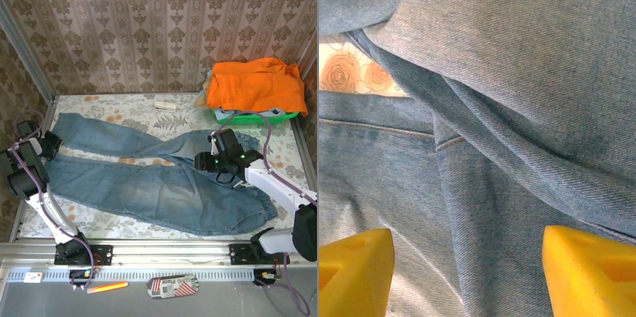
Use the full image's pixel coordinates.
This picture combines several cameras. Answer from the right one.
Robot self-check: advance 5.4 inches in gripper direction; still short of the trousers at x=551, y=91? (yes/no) No
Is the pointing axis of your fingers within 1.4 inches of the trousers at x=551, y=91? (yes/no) No
